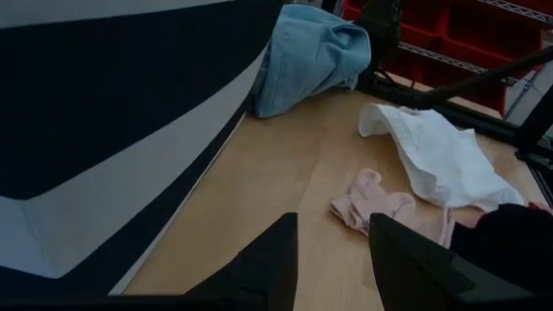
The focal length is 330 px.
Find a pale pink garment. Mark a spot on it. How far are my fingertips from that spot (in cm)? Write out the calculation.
Where the fingertips would meet: at (336, 230), depth ≈ 11.0 cm
Pale pink garment: at (367, 199), depth ≈ 41.5 cm
Forward = object depth − fingertip depth = 41.5 − 11.0 = 30.5 cm
Right of the fingertips ≈ 6.8 cm
Down from the fingertips ≈ 1.5 cm
Total distance = √(forward² + right² + down²) = √(30.5² + 6.8² + 1.5²) = 31.3 cm
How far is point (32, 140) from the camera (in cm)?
11.4
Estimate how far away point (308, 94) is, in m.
0.532
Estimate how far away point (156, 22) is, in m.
0.141
